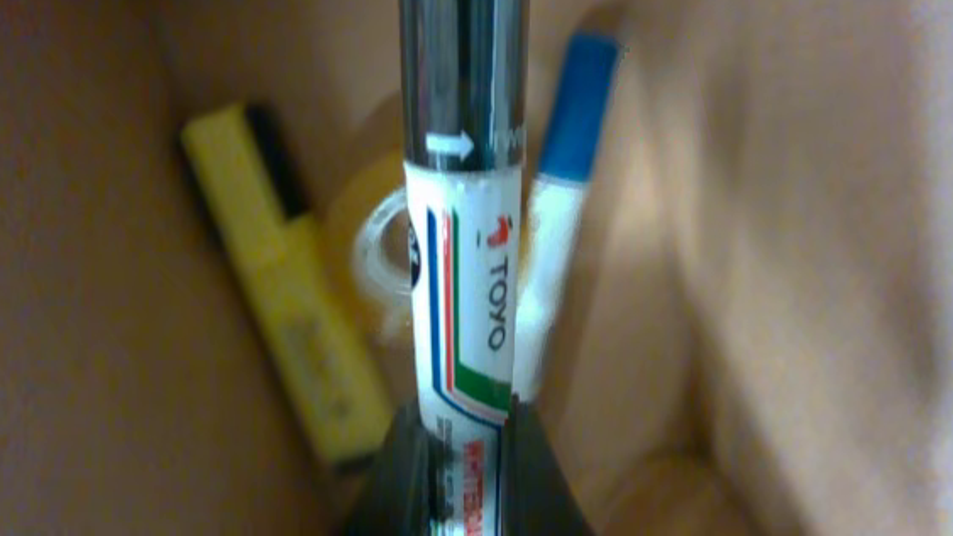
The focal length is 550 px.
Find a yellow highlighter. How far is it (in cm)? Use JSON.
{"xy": [268, 232], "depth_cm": 15.1}
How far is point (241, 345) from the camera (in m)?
0.159
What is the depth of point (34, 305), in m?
0.094
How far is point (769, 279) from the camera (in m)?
0.114
